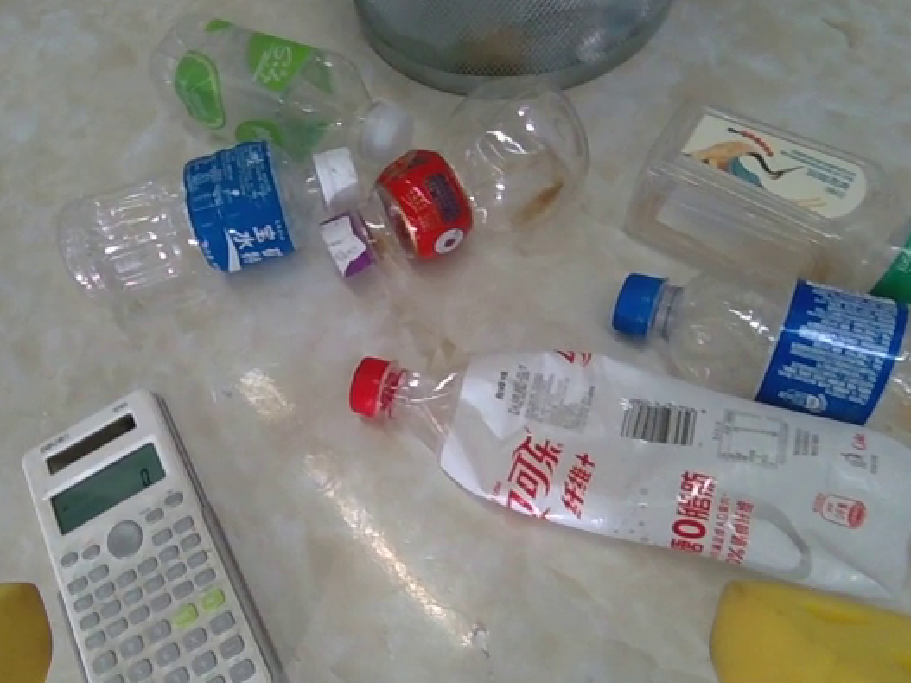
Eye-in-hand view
Operator: Sliding the crushed red-capped bottle @ (637, 459) straight sideways in the image until it meets the blue-label bottle @ (196, 232), which direction would it travel: right or left?
Robot: Left.
Operator: Because of the blue-label bottle @ (196, 232), which side of the frame is the risky lane, right or left?
Robot: Left.
